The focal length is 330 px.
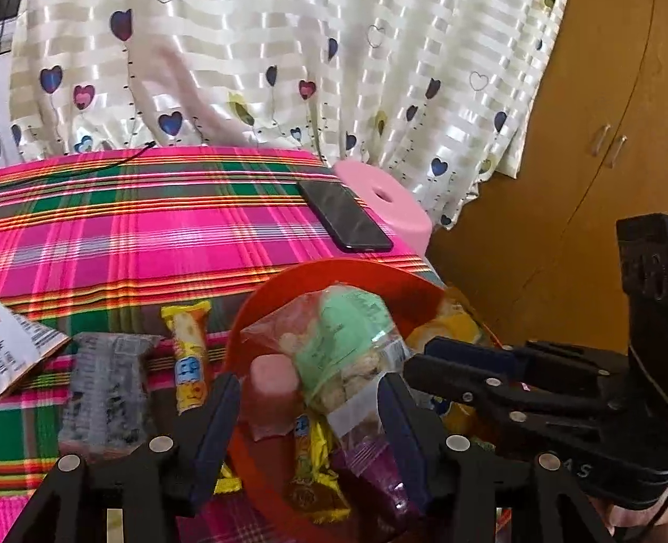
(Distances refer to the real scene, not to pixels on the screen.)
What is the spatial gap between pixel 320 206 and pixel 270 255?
0.127 m

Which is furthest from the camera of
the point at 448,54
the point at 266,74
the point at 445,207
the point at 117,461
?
the point at 445,207

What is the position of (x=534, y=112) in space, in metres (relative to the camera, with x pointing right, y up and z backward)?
(0.590, 0.469, -0.738)

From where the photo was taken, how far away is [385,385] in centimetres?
10.8

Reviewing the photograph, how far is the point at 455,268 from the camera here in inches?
41.54

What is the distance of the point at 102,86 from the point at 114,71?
34mm

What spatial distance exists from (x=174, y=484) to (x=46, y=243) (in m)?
0.308

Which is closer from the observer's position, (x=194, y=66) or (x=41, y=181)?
(x=41, y=181)

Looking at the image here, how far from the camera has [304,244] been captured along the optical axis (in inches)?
13.85

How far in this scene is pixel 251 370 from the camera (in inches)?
6.36

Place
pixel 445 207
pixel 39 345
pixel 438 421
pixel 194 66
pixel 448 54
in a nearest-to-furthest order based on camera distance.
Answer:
pixel 438 421
pixel 39 345
pixel 194 66
pixel 448 54
pixel 445 207

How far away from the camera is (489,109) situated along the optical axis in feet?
2.353

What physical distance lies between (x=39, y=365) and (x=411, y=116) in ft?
2.673

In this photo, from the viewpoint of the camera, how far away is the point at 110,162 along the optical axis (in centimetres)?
37.8

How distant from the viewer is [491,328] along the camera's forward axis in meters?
0.961

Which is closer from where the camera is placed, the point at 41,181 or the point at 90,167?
the point at 41,181

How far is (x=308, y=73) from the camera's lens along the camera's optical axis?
0.603 m

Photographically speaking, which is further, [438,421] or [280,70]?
[280,70]

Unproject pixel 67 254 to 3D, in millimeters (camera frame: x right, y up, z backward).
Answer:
(-244, 21, -228)

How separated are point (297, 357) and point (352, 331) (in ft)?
0.117

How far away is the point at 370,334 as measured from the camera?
0.159m

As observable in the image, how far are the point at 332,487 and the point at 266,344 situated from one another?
9.0 centimetres

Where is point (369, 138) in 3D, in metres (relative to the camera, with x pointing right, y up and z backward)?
(0.091, 0.329, -0.758)
